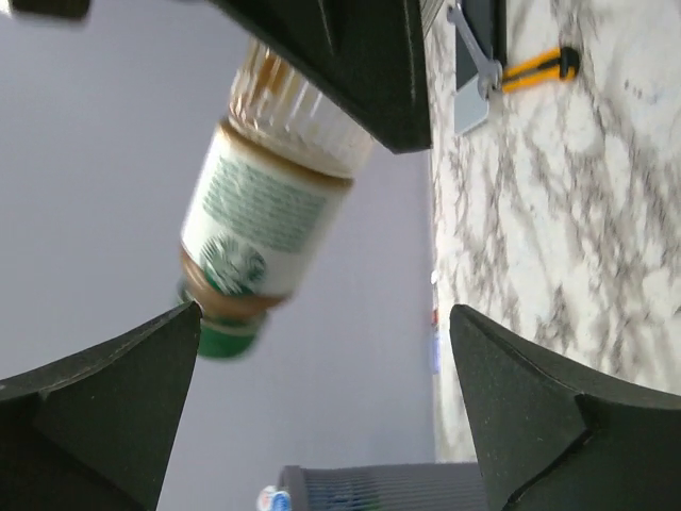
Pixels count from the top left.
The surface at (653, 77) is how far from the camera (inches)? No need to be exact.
That's 14 inches.
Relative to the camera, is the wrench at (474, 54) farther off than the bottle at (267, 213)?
Yes
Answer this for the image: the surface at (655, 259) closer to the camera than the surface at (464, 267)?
Yes
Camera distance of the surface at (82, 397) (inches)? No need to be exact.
Approximately 3 inches.
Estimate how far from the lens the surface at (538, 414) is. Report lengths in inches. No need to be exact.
3 inches.
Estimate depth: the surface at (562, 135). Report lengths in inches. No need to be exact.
18 inches or so.
